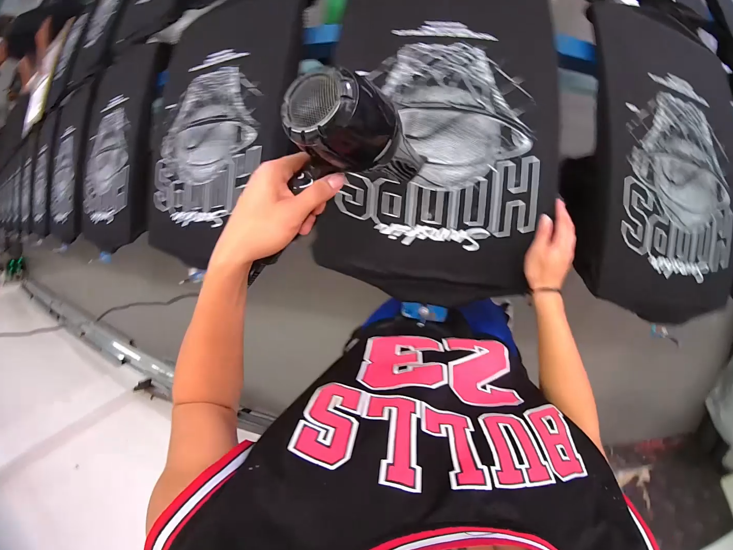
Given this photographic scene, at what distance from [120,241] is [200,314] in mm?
774

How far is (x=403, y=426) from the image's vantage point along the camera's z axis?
0.776 ft

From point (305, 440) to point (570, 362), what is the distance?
0.363 metres

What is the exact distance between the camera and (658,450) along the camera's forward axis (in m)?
1.089

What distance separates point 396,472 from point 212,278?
232 mm

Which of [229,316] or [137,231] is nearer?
[229,316]

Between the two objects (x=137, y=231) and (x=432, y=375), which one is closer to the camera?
(x=432, y=375)

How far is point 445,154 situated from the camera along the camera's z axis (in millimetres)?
480

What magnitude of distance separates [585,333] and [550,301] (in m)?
1.053

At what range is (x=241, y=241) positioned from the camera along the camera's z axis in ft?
0.879

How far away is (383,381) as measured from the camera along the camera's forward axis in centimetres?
31.3

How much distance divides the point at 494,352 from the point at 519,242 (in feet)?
0.636

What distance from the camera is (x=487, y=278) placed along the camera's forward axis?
1.667 feet

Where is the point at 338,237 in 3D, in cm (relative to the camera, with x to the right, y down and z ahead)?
(-4.9, -6.5, 55.7)

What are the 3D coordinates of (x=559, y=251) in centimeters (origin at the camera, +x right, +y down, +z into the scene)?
(29.0, -3.4, 41.8)

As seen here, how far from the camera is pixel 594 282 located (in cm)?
45.2

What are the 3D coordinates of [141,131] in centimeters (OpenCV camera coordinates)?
(-63.6, -38.6, 65.3)

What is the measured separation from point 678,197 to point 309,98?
2.106 ft

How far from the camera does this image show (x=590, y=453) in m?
0.210

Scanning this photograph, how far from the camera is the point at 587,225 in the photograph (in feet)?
1.555
